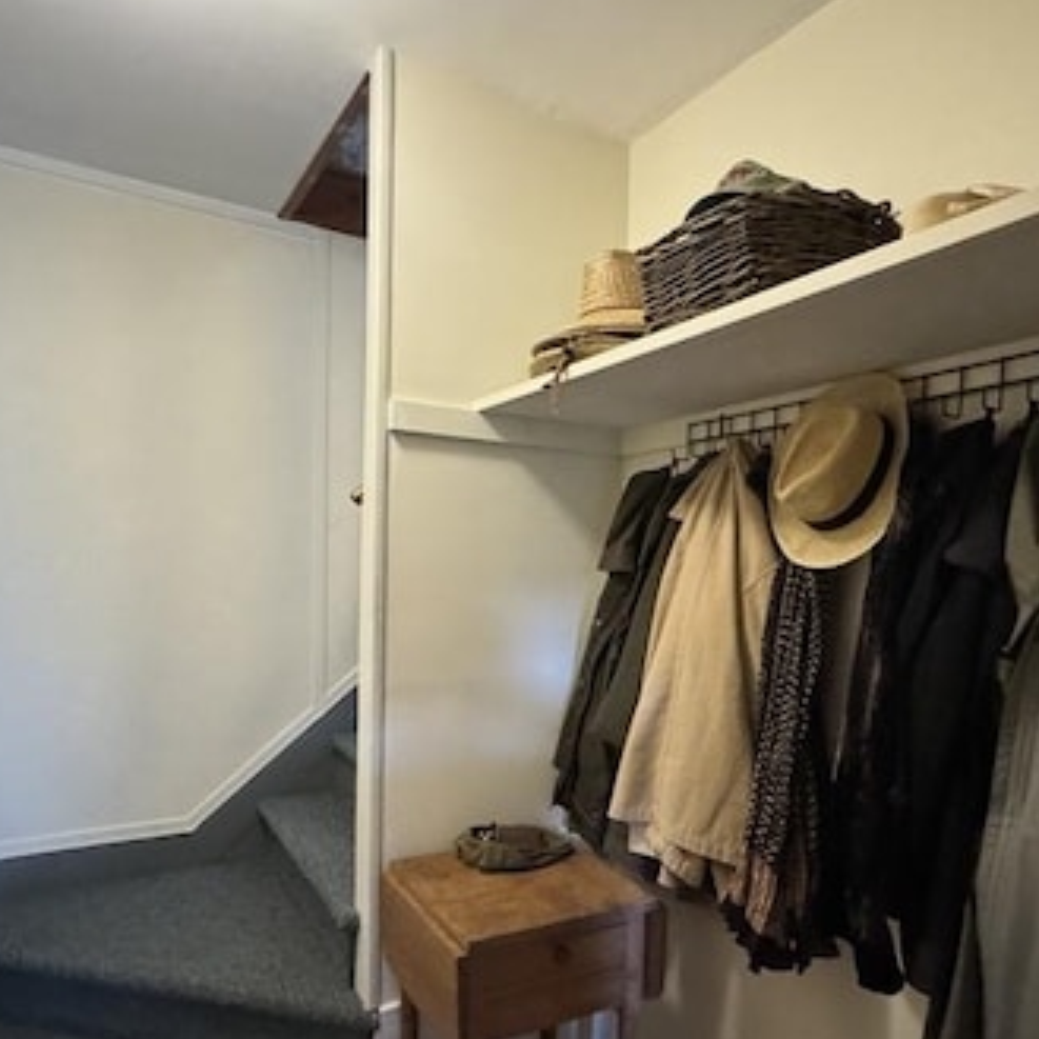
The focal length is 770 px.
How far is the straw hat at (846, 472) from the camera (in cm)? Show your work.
Endpoints: (856, 377), (823, 570)
Physical span ~ 31.2 cm
Apparent span = sqrt((856 - 823)**2 + (570 - 377)**2) = 196 px
Depth = focal length * physical span / apparent span = 770 * 31.2 / 196 = 122.6 cm
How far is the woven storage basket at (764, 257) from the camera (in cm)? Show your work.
Endpoints: (644, 300), (889, 204)
Physical span ~ 38.4 cm
Apparent span = sqrt((889 - 644)**2 + (300 - 204)**2) = 263 px
Depth = focal length * physical span / apparent span = 770 * 38.4 / 263 = 112.4 cm
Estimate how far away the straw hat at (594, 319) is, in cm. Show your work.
Endpoints: (531, 352), (645, 303)
Physical span ~ 23.7 cm
Apparent span = sqrt((645 - 531)**2 + (352 - 303)**2) = 124 px
Depth = focal length * physical span / apparent span = 770 * 23.7 / 124 = 147.2 cm
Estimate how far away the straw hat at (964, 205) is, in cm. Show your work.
Endpoints: (902, 229), (1019, 187)
Physical span ~ 14.9 cm
Apparent span = sqrt((1019 - 902)**2 + (229 - 187)**2) = 124 px
Depth = focal length * physical span / apparent span = 770 * 14.9 / 124 = 92.5 cm
